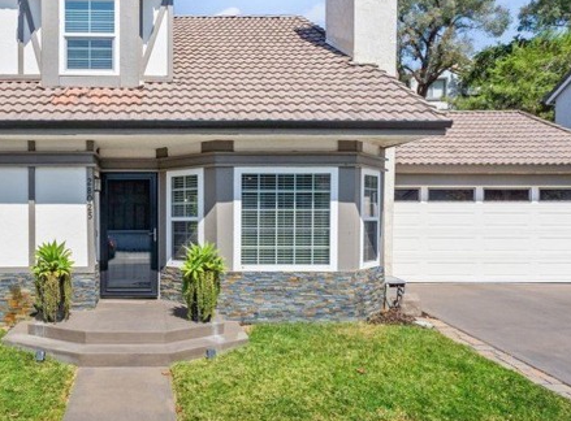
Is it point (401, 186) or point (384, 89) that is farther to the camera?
point (401, 186)

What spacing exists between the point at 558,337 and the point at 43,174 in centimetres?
860

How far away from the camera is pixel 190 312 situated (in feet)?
26.6

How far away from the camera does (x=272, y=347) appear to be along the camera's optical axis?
7.67 metres

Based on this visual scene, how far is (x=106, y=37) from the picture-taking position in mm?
9083

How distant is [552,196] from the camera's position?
1449 centimetres

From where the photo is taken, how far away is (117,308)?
8.66 meters

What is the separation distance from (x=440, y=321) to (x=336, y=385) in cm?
410

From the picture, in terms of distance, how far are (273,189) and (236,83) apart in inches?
77.3

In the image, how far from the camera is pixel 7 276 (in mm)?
8335

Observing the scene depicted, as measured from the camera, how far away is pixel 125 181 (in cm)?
973

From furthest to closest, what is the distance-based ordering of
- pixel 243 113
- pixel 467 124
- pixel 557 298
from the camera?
pixel 467 124 > pixel 557 298 > pixel 243 113

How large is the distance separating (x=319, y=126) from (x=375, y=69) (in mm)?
2574

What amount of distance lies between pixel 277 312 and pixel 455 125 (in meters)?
9.00

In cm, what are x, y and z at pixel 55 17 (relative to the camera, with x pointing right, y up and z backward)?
(-390, 327, -891)

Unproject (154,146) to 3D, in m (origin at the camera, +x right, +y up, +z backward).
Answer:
(-2.32, 1.13, -9.42)

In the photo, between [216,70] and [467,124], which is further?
[467,124]

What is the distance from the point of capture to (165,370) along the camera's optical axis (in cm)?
688

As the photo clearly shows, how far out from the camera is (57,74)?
29.5 ft

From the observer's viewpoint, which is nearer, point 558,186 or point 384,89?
point 384,89

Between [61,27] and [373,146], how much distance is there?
5.81 metres

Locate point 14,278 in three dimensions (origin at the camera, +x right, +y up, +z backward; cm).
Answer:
(-438, -111, -836)

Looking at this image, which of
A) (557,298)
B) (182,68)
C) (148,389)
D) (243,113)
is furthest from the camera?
(557,298)
